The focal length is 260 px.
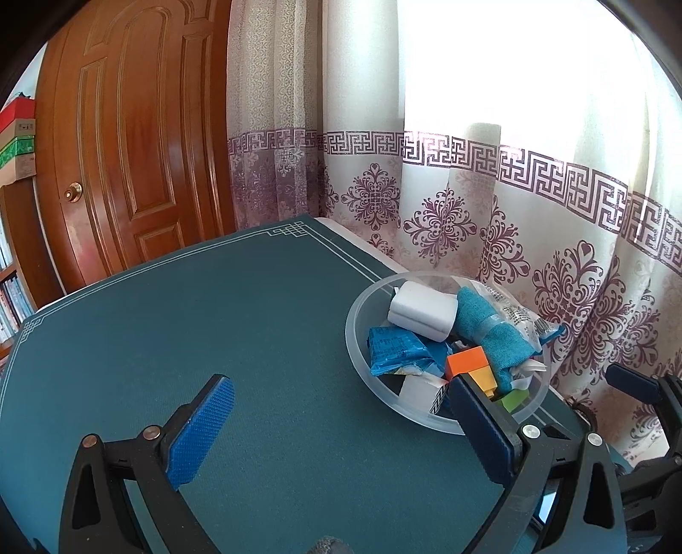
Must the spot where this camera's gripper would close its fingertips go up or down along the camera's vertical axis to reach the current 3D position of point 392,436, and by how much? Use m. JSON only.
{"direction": "down", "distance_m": 0.079}

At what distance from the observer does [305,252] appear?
0.44 meters

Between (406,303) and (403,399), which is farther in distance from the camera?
(406,303)

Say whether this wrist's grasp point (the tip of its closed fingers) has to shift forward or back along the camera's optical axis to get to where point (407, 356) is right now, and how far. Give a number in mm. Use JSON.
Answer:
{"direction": "forward", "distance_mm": 58}

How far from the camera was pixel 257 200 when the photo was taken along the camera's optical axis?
22.03 inches

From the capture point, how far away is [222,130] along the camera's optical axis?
2.424 feet

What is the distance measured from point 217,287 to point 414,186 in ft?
1.05

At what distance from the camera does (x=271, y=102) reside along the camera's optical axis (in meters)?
0.45

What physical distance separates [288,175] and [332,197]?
116 millimetres

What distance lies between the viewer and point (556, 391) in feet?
0.73

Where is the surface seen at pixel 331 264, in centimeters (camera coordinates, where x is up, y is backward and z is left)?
(5.5, -41.2, 1.8)

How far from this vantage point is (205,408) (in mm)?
82

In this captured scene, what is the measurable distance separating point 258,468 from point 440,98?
47.1cm

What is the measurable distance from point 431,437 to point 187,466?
0.625ft

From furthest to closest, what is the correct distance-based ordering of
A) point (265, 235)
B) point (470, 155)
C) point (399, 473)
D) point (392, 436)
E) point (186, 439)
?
point (265, 235) → point (470, 155) → point (392, 436) → point (399, 473) → point (186, 439)

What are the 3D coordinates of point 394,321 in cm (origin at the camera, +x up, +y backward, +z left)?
(-2.0, -24.3, -4.8)

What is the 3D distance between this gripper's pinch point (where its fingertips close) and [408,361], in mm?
77

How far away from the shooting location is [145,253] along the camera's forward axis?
77.7 cm

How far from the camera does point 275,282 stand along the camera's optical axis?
37.0 centimetres

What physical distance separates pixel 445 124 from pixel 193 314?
0.43 metres

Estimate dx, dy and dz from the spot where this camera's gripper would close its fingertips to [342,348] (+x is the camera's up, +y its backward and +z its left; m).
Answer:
(-0.017, -0.144, 0.000)

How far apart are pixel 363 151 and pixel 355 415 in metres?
0.47

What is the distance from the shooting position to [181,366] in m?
0.24

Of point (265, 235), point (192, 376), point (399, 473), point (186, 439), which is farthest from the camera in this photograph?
point (265, 235)

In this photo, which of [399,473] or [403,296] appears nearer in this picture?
[399,473]

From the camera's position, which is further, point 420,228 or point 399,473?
point 420,228

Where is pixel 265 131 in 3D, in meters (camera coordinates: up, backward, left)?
(0.377, -0.481, 0.173)
